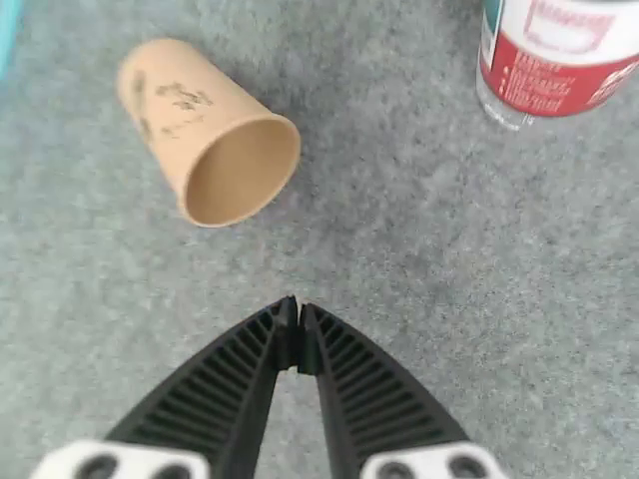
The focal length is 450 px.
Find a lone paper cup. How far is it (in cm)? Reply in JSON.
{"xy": [215, 135], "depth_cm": 20.4}
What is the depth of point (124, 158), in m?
0.308
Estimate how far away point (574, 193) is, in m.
0.227
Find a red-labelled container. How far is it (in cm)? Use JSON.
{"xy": [554, 55], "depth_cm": 15.2}
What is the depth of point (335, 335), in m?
0.118
